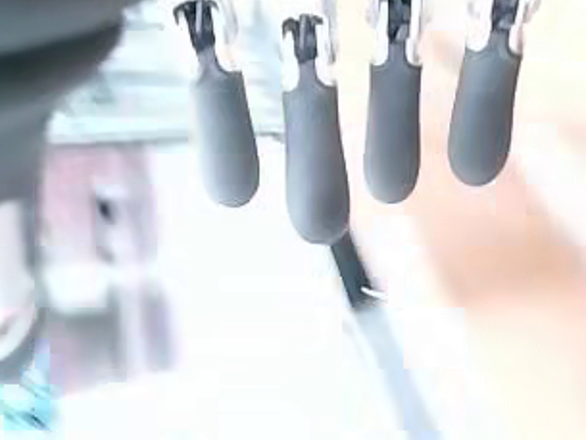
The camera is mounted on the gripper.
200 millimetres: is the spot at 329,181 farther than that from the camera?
No.
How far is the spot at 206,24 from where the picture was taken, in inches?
Depth: 4.7 inches.
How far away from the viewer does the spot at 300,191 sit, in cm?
I'd say 13.8 centimetres.
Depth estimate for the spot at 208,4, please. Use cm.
It's about 11.8 centimetres away.
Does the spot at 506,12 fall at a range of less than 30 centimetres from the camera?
Yes.
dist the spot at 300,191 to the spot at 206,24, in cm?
Best guess: 4.2 centimetres.
